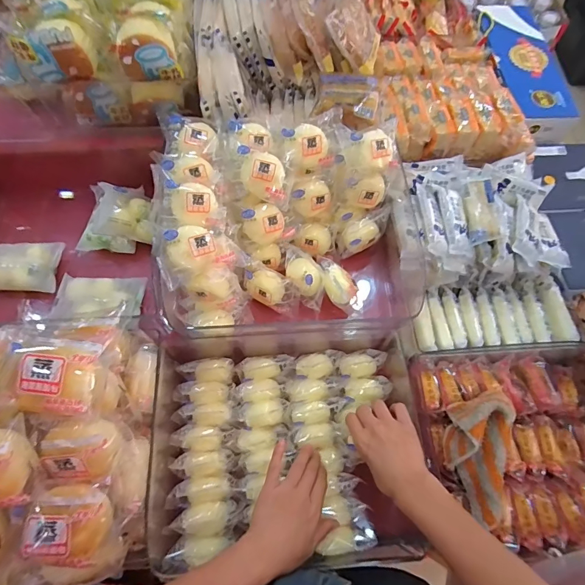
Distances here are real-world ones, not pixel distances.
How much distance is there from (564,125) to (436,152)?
0.360m

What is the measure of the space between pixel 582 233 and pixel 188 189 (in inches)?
27.06

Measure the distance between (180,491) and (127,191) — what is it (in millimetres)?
458

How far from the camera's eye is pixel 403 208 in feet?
1.896

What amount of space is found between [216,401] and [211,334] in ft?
0.351

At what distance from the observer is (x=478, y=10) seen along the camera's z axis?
0.891m

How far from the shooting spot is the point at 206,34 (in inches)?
22.38

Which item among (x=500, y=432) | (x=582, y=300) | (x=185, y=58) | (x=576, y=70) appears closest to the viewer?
(x=500, y=432)

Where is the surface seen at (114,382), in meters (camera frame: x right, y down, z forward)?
(-0.201, 0.101, 0.434)

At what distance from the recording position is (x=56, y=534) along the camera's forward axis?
0.372 meters

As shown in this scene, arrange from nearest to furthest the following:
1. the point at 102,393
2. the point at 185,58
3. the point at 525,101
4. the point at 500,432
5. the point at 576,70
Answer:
the point at 102,393
the point at 500,432
the point at 185,58
the point at 525,101
the point at 576,70

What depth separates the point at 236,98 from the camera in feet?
1.722

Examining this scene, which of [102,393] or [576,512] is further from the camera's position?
[576,512]

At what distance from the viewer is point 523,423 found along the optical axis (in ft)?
1.674

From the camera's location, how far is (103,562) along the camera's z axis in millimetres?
416

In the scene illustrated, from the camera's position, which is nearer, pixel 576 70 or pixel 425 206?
pixel 425 206

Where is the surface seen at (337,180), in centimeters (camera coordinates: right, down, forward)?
(6.6, -16.4, 56.3)

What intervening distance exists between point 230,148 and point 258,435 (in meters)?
0.404

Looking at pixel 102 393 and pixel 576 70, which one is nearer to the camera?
pixel 102 393

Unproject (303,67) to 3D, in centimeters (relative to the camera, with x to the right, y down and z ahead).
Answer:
(2.0, -40.2, 68.5)

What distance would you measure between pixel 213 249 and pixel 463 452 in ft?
1.267

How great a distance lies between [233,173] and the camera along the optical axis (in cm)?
52.2

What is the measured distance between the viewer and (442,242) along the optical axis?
1.860 feet
